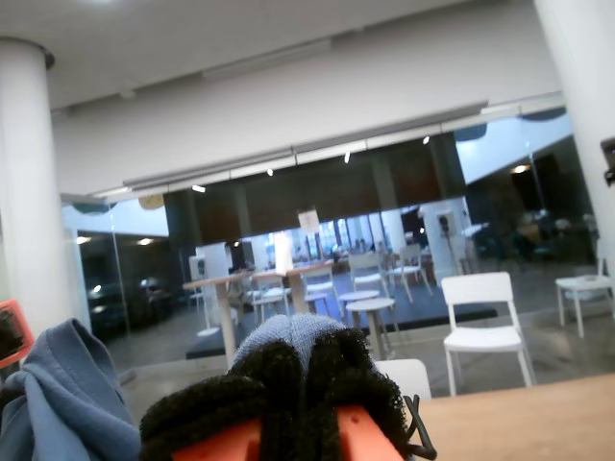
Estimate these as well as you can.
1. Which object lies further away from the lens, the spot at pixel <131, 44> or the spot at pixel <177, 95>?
The spot at pixel <177, 95> is the more distant one.
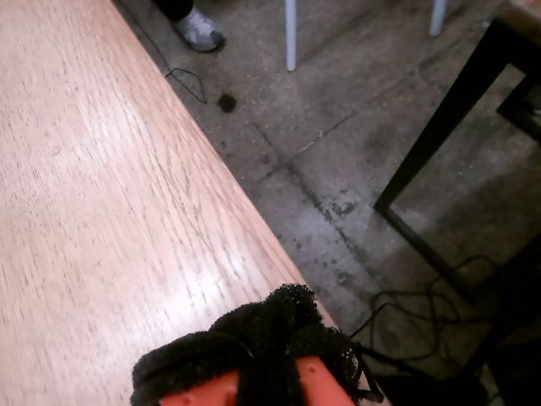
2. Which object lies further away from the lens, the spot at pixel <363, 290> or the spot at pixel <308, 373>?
The spot at pixel <363, 290> is the more distant one.
